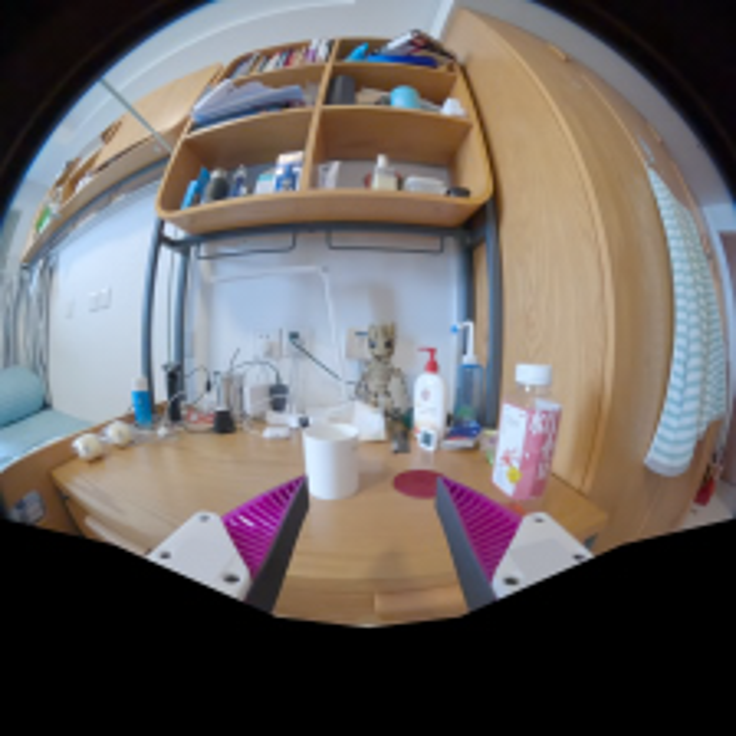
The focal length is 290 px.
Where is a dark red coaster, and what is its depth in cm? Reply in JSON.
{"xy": [422, 484], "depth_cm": 39.2}
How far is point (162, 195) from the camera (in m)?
0.475
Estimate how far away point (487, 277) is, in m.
0.595
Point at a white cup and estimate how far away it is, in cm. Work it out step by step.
Pixel: (336, 458)
Endpoints: (307, 460), (356, 460)
Apparent span = 356 - 307 = 49 px
True span ≈ 6.2 cm
Depth = focal length × true span / apparent span = 290 × 6.2 / 49 = 36.7 cm
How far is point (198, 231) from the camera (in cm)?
60.6
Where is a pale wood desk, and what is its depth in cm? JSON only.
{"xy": [198, 494], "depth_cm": 31.4}
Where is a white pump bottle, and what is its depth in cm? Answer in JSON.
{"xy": [428, 402], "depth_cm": 56.1}
